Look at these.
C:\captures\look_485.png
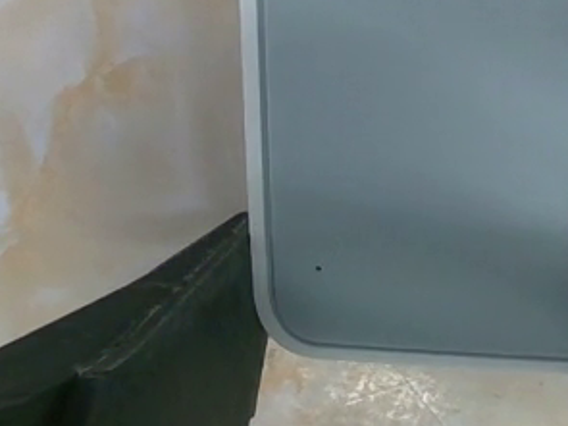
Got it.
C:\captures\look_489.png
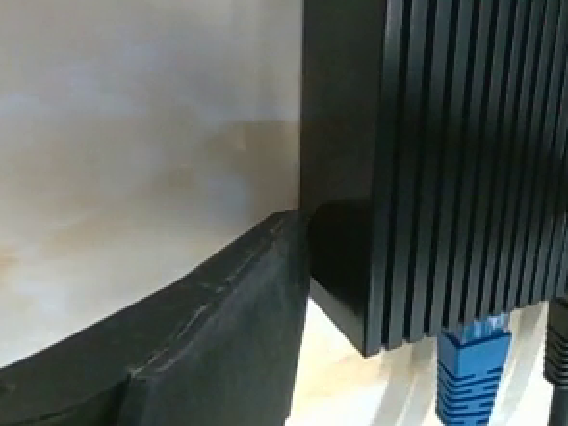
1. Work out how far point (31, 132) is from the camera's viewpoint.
Approximately 5.3 inches
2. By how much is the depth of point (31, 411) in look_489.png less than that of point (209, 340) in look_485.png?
1.7 inches
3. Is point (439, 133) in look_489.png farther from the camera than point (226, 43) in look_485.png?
No
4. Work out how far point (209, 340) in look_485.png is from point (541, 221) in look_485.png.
Approximately 2.0 inches
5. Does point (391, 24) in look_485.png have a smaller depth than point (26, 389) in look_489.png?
No
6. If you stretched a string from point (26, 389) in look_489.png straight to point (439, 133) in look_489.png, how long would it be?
Approximately 2.8 inches
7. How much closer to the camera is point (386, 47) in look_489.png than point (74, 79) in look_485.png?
1.5 inches
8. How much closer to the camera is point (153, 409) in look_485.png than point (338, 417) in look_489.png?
3.3 inches
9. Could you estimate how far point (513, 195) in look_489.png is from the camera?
Approximately 5.4 inches
